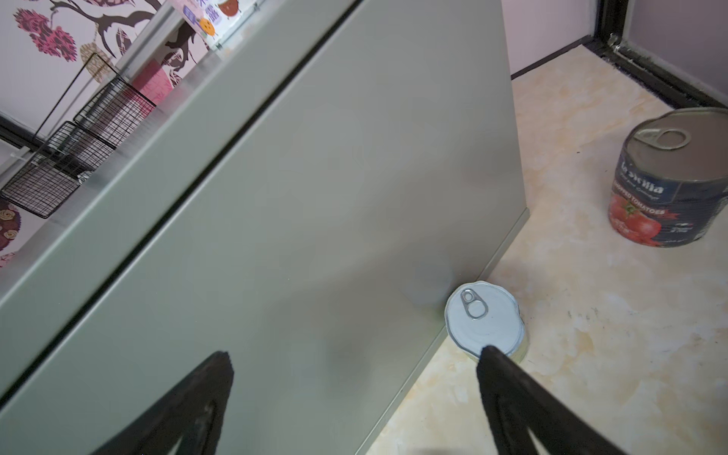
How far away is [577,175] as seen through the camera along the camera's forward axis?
34.5 cm

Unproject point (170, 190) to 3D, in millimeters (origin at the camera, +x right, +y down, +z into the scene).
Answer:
(-75, -9, 105)

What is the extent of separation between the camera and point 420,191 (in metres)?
0.199

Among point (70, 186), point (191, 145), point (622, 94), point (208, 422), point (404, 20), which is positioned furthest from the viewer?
point (70, 186)

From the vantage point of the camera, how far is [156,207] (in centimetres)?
10.4

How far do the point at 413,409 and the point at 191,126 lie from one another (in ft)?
1.158

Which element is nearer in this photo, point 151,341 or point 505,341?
point 151,341

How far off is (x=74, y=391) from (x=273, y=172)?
0.403 ft

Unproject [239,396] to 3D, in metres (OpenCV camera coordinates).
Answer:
(-0.073, 0.109, 0.164)

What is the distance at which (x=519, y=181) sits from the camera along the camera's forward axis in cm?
29.7

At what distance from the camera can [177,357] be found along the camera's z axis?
131 mm

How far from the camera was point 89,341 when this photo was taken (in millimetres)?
107

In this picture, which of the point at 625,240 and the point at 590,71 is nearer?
the point at 625,240

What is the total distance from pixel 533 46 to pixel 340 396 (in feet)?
2.155

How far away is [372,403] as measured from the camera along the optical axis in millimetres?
281

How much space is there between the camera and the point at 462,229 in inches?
10.25

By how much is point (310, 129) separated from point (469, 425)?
0.324 meters
